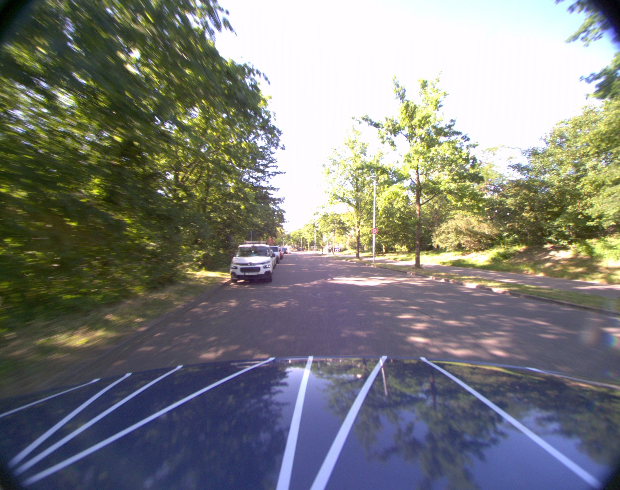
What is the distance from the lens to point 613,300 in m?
7.55

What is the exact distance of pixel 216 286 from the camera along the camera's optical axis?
29.5ft

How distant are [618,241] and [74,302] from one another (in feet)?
73.6

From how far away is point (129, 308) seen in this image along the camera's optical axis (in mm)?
5518

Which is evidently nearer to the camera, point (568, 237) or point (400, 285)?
point (400, 285)

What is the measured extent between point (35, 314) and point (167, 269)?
127 inches

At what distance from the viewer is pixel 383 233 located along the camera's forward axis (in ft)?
112

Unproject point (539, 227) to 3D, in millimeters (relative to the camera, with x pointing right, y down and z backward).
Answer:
(14580, -1260, -13942)

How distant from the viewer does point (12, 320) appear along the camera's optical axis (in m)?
3.76

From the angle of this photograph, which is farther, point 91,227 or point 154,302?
point 154,302

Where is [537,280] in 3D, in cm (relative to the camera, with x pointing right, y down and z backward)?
(1253, 181, -1206)

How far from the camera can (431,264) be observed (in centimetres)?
2094

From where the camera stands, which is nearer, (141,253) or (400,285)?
(141,253)

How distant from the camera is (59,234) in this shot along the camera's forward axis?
4.86 m

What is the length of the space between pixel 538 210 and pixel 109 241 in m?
20.6

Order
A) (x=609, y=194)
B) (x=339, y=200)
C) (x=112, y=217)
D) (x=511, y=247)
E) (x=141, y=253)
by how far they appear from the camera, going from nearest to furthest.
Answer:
1. (x=141, y=253)
2. (x=112, y=217)
3. (x=609, y=194)
4. (x=511, y=247)
5. (x=339, y=200)

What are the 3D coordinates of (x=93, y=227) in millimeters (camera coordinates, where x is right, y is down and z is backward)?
(-4683, -437, -4691)

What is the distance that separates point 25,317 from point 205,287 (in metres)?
4.72

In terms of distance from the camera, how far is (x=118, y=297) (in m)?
5.28

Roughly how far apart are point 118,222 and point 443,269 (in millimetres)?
20459

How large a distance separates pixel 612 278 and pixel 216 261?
19849 millimetres

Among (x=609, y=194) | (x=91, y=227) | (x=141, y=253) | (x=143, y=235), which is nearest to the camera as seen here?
(x=91, y=227)

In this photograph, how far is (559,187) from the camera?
1234 cm
